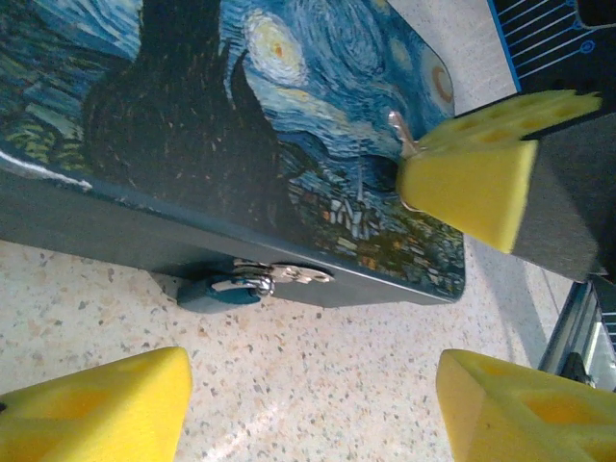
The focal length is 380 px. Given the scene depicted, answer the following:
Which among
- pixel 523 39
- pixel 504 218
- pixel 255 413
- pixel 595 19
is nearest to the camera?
pixel 504 218

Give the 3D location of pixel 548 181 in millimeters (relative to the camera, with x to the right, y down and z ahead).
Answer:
(69, -14, 107)

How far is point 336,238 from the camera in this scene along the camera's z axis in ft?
0.37

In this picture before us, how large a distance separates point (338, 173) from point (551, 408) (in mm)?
81

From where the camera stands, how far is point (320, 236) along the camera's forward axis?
4.27 inches

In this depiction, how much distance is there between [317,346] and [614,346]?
0.69 m

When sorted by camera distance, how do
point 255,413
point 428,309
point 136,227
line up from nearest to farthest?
point 136,227 < point 255,413 < point 428,309

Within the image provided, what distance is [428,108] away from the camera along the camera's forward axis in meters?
0.17

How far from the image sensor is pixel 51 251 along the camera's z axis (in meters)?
0.13

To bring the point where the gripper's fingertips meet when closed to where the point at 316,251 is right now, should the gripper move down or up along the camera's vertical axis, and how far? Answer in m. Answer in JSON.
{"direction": "up", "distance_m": 0.028}

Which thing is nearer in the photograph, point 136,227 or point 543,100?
point 136,227

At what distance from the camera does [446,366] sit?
88mm

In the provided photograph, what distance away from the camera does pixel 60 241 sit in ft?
0.38

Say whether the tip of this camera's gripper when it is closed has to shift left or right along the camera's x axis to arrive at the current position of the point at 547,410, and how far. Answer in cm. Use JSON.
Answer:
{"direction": "right", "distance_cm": 4.4}

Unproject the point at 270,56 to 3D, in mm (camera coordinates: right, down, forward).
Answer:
(-11, -51, 110)

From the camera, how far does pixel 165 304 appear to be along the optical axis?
0.15 metres

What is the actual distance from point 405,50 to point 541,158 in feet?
0.30

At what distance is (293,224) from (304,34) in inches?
2.61

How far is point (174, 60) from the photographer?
88mm

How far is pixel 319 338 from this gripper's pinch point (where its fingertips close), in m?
0.11

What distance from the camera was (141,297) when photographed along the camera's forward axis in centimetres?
14.3

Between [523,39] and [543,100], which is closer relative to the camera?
[543,100]

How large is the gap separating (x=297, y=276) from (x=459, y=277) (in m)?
0.08

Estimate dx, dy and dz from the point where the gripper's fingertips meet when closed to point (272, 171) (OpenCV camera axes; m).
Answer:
(-0.011, -0.050, 0.008)

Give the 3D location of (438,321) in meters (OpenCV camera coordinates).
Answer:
(0.099, 0.069, 0.282)

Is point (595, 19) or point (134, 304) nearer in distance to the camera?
point (134, 304)

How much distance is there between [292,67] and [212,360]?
11.8cm
